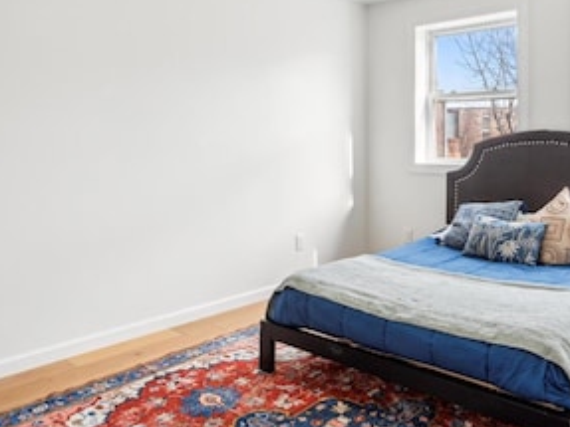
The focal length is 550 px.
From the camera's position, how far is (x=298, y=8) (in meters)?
4.34

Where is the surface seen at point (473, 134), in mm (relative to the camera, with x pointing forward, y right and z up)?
(4427, 1583, 667)

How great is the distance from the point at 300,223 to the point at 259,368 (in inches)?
66.4

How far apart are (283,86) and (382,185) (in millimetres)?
1364

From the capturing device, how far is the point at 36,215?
10.5ft

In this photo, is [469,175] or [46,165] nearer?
[46,165]

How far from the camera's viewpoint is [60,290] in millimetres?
3315

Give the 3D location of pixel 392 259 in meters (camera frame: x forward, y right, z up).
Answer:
(3.28, 0.65, -0.26)

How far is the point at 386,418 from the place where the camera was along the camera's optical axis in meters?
2.46

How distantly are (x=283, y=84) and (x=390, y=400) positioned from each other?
255 cm

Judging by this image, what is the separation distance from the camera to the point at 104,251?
11.3ft

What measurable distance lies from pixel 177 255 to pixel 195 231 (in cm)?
19

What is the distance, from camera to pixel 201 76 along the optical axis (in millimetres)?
3776

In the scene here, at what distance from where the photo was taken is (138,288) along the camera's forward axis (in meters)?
3.63

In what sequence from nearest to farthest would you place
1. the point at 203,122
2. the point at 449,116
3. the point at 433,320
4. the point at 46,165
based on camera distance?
1. the point at 433,320
2. the point at 46,165
3. the point at 203,122
4. the point at 449,116

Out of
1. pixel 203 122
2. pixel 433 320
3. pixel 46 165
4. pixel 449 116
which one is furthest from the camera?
pixel 449 116

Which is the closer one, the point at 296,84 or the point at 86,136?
the point at 86,136

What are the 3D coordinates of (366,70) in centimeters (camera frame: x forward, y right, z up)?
(498, 77, 134)

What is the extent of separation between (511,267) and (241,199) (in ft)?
6.37

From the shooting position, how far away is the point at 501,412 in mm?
2043

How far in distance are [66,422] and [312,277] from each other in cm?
122

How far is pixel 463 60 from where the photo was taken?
443 cm

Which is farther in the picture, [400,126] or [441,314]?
[400,126]
